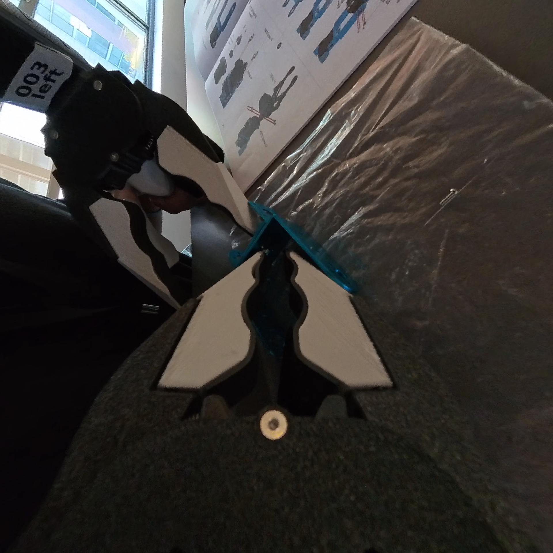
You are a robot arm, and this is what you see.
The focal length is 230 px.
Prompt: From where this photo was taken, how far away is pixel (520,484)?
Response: About 8 cm.

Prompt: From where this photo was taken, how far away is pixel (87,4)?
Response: About 233 cm.

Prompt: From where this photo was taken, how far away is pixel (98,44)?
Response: About 232 cm.

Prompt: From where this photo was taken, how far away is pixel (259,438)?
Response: About 5 cm.

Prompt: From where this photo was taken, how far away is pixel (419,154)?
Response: About 11 cm.

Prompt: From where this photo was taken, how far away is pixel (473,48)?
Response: About 10 cm.

